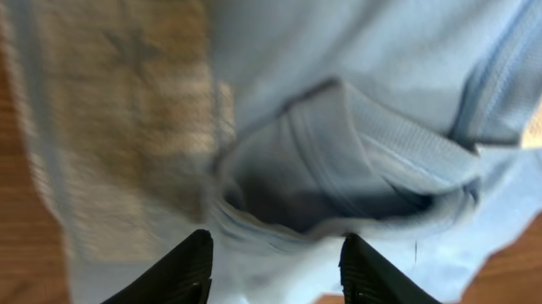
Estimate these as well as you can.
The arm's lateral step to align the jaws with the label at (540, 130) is 4.4 in to the right.
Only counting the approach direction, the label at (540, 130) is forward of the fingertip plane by 1.7 in.
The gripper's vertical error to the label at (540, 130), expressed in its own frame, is 0.8 in up.
